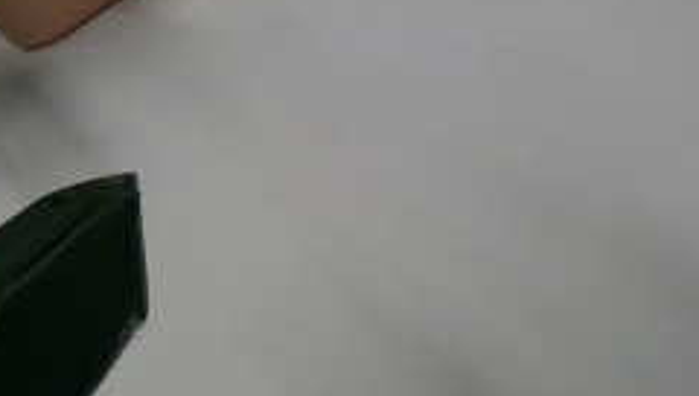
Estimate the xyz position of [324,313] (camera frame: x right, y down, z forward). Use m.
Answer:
(-0.008, 0.037, 0.209)

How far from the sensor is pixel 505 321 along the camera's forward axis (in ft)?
0.61

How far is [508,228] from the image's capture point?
20.3cm

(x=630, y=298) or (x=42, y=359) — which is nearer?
(x=42, y=359)

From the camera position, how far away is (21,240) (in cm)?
7.1

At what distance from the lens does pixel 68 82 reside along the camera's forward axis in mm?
360

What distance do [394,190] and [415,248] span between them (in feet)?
0.09

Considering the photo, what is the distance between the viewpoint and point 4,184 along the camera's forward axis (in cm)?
31.4

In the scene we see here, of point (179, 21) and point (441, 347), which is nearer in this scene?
point (441, 347)

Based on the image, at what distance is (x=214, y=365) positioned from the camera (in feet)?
0.69

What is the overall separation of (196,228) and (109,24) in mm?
201

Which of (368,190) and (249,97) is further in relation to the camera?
(249,97)

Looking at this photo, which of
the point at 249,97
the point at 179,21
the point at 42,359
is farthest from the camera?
the point at 179,21

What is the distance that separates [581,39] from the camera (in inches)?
9.52

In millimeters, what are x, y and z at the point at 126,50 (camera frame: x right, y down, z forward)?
(-126, -84, 361)

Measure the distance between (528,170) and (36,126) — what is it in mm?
260

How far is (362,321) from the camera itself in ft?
0.66

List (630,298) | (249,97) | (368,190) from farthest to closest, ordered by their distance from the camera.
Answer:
1. (249,97)
2. (368,190)
3. (630,298)

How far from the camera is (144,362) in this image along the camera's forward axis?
0.22 m

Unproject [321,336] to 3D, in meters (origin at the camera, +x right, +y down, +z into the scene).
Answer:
(-0.008, 0.043, 0.204)

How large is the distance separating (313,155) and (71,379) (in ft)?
0.61

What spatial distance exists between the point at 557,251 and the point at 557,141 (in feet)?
0.15
